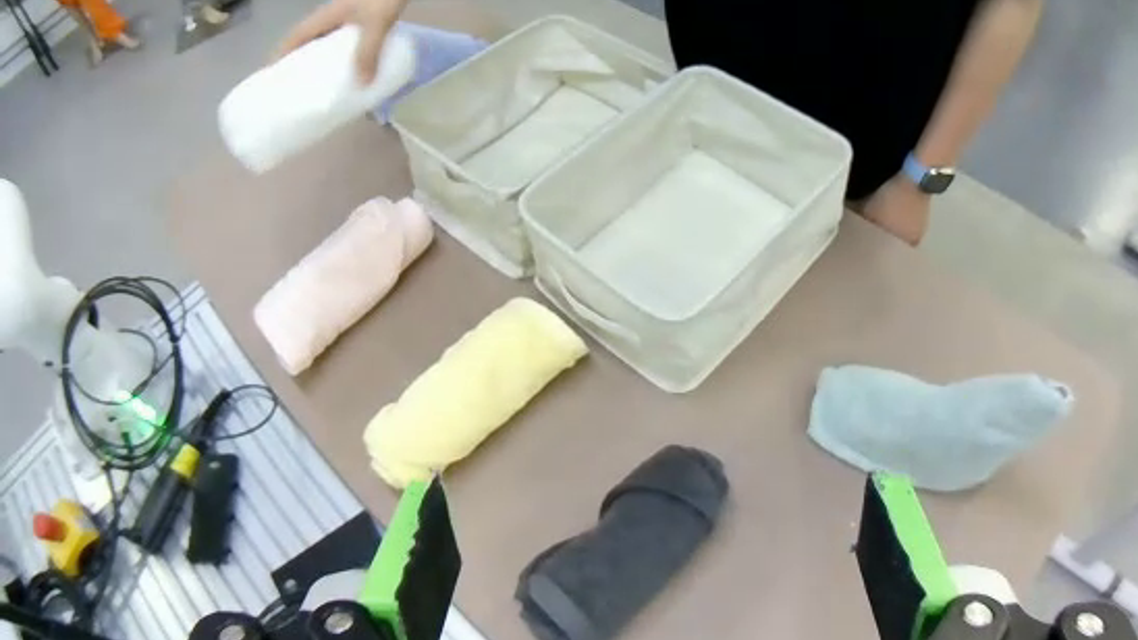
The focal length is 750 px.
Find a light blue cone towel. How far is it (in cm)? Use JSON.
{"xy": [935, 424], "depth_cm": 57.7}
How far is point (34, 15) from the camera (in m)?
2.80
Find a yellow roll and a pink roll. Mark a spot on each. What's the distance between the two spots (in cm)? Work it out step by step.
Yellow roll: pixel (474, 389), depth ≈ 66.5 cm
Pink roll: pixel (337, 281), depth ≈ 75.0 cm
Gap in the image plane ≈ 19.9 cm
Depth gap = 75.0 - 66.5 = 8.5 cm
Straight-line distance = sqrt(gap in the image plane^2 + depth gap^2) = sqrt(19.9^2 + 8.5^2) = 21.6 cm
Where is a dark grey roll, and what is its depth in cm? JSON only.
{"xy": [619, 545], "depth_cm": 56.9}
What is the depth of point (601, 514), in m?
0.63
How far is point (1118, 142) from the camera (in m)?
2.19
